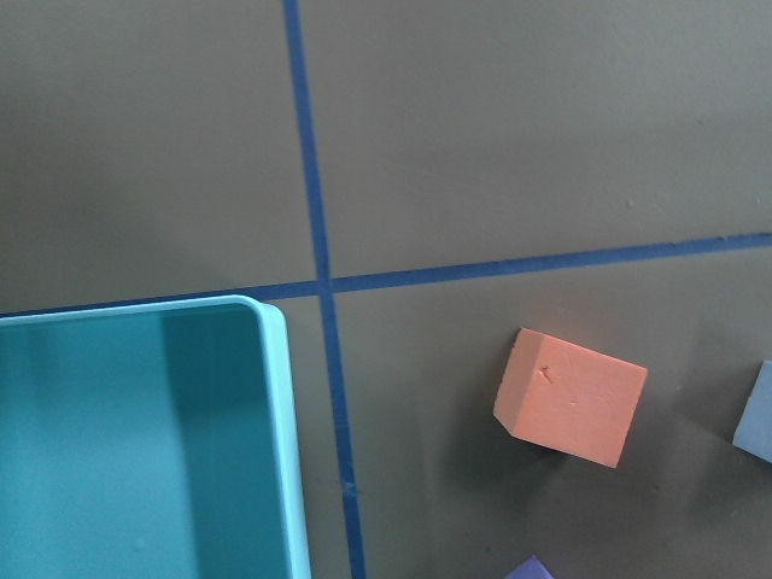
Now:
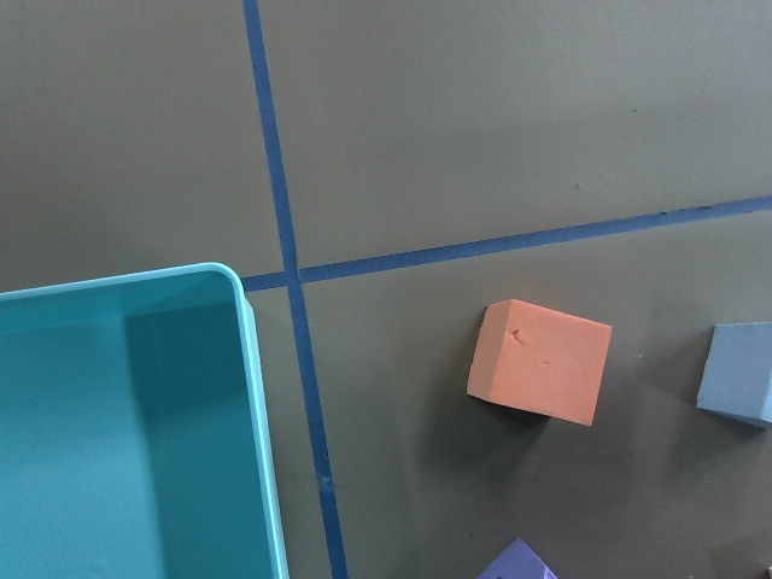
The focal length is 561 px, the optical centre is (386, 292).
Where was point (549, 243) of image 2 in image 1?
[592, 264]
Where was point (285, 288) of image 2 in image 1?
[316, 298]
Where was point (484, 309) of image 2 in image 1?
[517, 330]
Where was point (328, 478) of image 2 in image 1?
[352, 484]
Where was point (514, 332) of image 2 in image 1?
[543, 368]
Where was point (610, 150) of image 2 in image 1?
[669, 167]
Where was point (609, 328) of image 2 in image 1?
[645, 369]
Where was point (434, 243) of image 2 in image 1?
[471, 259]
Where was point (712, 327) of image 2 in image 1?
[759, 362]
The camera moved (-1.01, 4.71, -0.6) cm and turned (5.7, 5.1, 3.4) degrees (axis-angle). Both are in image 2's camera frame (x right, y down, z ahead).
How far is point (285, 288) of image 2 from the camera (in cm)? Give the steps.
Same point in image 1: (316, 298)
Lens distortion: small
Corrected for the turn = (316, 298) rotated by (-5.7, -5.1, -3.4) degrees = (266, 360)
Shift in y = 360 − 288 = 72 px
Pixels from centre = 360 − 292 = 68 px
Depth = (focal length × move down − pixels from centre × move ahead) / shift = (561 × 4.71 − 68 × (-0.6)) / 72 = (2642.31 − (-40.8)) / 72 = 2683.11 / 72 = 37.3 cm
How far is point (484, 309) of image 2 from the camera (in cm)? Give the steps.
Same point in image 1: (517, 330)
Lens distortion: small
Corrected for the turn = (517, 330) rotated by (-5.7, -5.1, -3.4) degrees = (470, 379)
Shift in y = 379 − 309 = 70 px
Pixels from centre = 379 − 292 = 87 px
Depth = (focal length × move down − pixels from centre × move ahead) / shift = (561 × 4.71 − 87 × (-0.6)) / 70 = (2642.31 − (-52.2)) / 70 = 2694.51 / 70 = 38.5 cm
